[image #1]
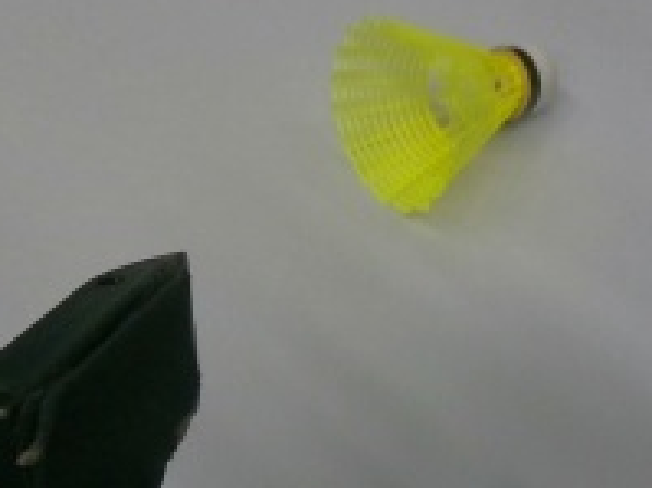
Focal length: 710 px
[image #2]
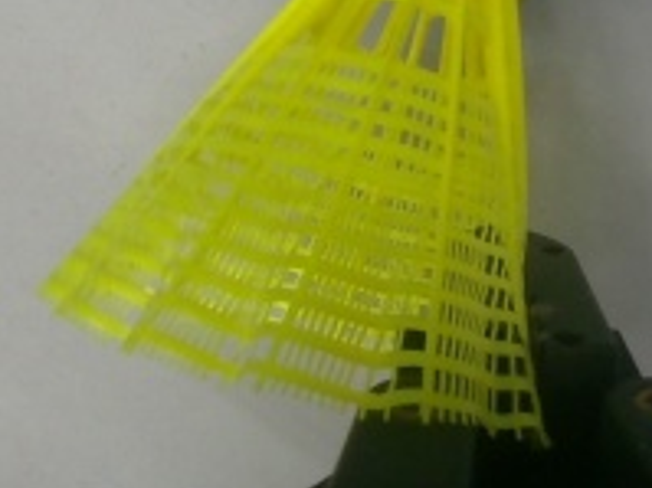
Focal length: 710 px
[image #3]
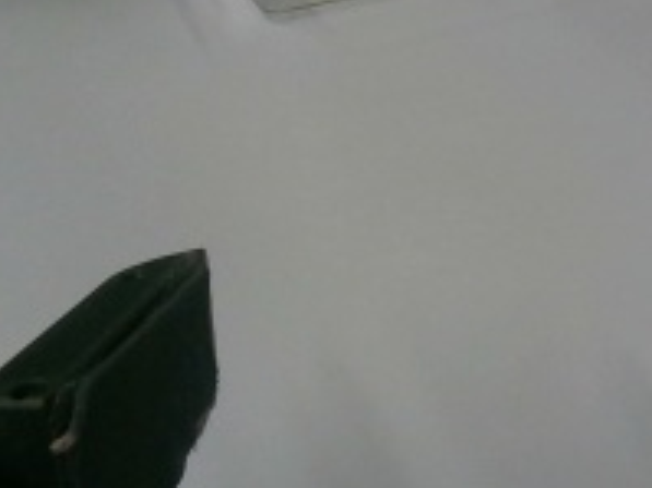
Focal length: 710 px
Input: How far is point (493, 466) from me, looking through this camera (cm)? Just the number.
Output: 19.4
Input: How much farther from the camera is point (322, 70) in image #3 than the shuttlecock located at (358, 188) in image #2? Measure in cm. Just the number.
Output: 27.6
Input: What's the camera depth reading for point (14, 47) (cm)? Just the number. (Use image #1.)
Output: 31.5
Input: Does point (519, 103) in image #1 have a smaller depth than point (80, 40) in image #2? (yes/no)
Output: No
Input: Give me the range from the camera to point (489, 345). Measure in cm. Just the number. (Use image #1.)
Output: 22.0
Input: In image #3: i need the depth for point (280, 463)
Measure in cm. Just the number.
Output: 20.3
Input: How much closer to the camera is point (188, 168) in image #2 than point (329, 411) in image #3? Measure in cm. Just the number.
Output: 14.0
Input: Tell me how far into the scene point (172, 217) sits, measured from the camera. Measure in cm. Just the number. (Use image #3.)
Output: 28.1
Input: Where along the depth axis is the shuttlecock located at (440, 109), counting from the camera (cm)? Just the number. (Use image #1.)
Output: 25.1
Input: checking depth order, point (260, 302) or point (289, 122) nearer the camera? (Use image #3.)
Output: point (260, 302)
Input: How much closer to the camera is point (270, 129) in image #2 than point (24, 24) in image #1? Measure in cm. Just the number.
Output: 25.1
